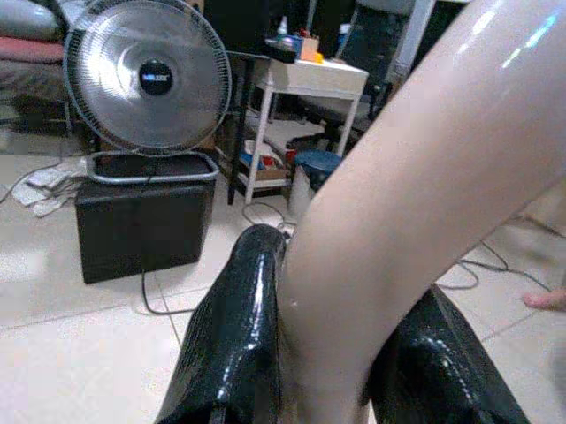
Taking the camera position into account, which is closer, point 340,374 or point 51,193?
point 340,374

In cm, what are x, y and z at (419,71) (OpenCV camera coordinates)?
(2.4, -2.4, 6.2)

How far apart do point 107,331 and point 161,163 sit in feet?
1.612

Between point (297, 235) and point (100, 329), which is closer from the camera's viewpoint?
point (297, 235)

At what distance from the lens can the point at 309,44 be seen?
132.3 centimetres

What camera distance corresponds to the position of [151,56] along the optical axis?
0.931m

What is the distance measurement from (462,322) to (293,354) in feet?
0.099

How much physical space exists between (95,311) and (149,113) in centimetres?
54.9

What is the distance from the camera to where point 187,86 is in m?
0.979

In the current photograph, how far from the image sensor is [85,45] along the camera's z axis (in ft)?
2.862

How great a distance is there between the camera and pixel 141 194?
96.3 cm

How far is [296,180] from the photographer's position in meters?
1.500

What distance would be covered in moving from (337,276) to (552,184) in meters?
0.042

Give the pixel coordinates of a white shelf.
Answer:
[314,84]

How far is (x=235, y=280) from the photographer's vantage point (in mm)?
61

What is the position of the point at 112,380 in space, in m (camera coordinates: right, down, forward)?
(-0.391, 0.401, 0.824)

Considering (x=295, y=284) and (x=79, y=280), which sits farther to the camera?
(x=79, y=280)

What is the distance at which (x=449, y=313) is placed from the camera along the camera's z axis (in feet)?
0.204
